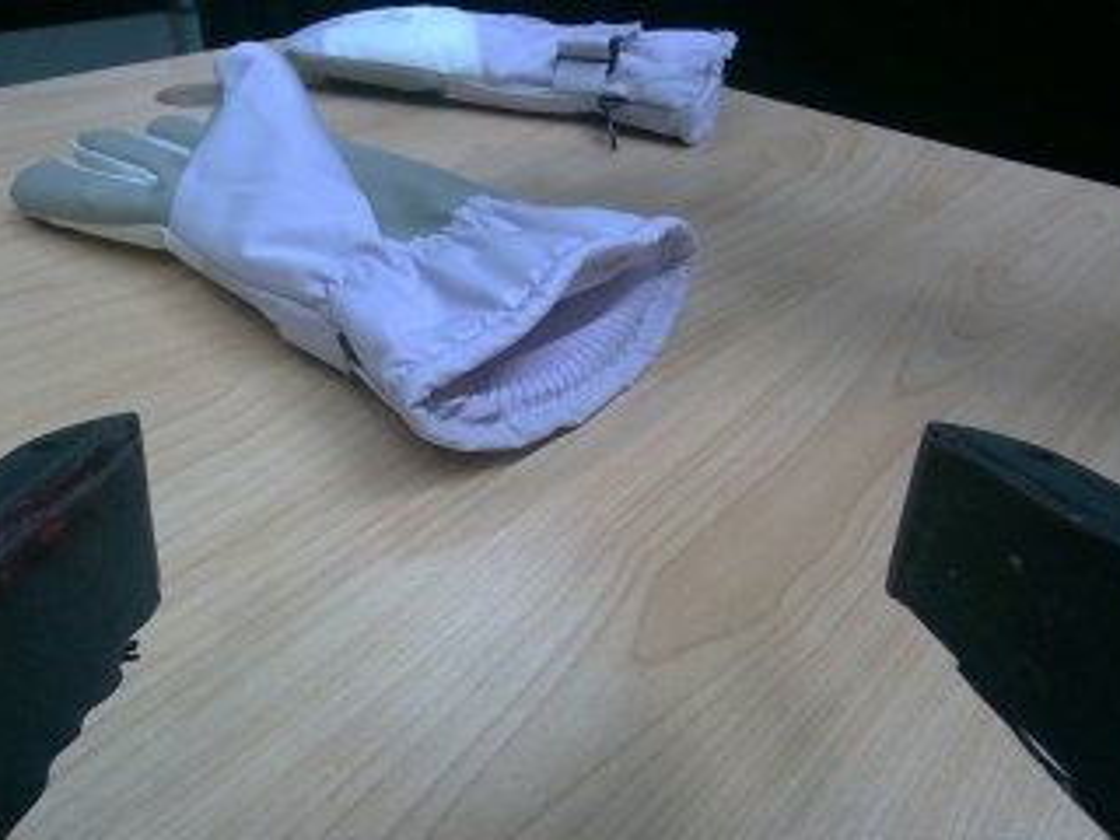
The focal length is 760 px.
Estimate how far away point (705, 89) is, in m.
0.369
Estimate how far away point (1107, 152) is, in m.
0.382
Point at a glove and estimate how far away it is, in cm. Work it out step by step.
Location: (516, 61)
Edges: (287, 50), (720, 88)
Span in pixels = sqrt((720 - 287)^2 + (88 - 50)^2) = 435 px
Physical span ≈ 23.3 cm
Distance = focal length * physical span / span in pixels = 760 * 23.3 / 435 = 40.7 cm
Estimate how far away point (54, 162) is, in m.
0.281
